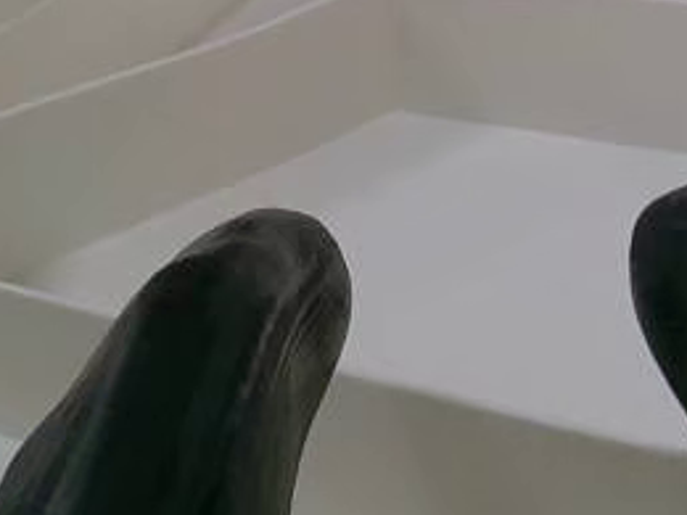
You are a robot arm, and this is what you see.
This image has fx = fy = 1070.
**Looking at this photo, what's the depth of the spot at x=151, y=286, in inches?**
Roughly 3.3 inches

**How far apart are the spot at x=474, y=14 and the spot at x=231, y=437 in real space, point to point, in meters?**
Roughly 0.155 meters

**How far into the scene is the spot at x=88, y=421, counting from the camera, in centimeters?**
Roughly 7.0 centimeters

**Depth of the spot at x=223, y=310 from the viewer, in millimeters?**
Roughly 78 millimeters

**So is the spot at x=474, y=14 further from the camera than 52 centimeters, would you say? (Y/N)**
N

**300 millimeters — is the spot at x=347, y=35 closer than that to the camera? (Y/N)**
Y

